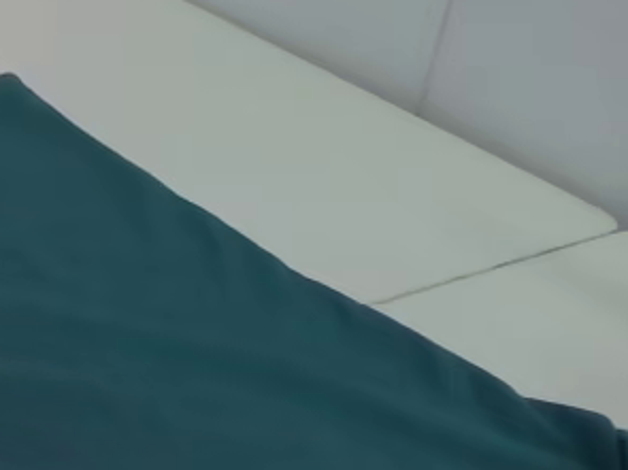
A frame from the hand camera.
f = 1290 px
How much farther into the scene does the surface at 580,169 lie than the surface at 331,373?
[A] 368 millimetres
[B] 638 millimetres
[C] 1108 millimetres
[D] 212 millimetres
A
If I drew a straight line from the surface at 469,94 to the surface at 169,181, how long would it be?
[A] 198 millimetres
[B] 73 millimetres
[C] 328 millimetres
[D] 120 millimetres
C
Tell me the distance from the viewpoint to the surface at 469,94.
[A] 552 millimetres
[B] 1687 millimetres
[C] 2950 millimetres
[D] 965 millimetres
D
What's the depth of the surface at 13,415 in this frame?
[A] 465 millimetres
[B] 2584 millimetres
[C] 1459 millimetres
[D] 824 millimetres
A
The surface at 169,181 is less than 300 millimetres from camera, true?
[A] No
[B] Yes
A
